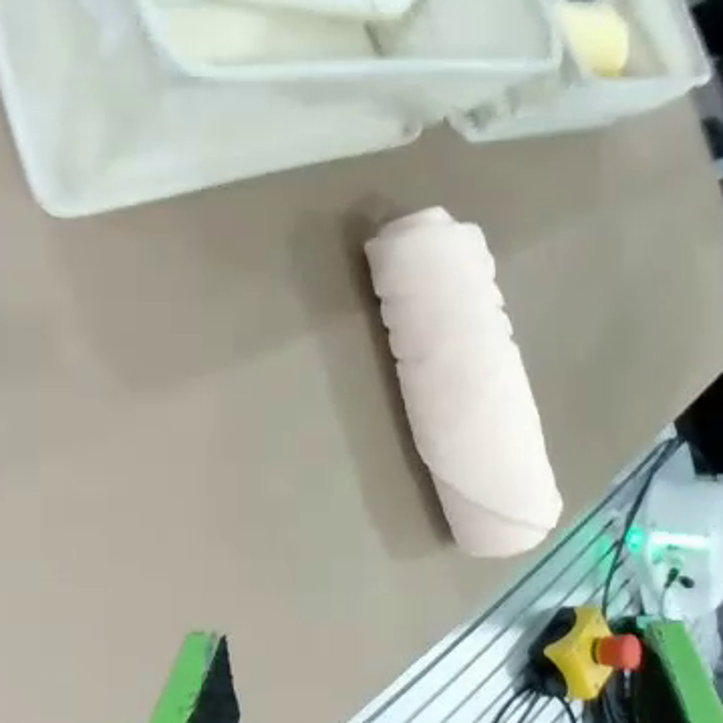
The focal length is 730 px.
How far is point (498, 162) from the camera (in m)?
0.545
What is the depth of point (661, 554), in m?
0.926
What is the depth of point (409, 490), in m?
0.456
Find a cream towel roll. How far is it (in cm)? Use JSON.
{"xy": [464, 385], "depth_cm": 42.0}
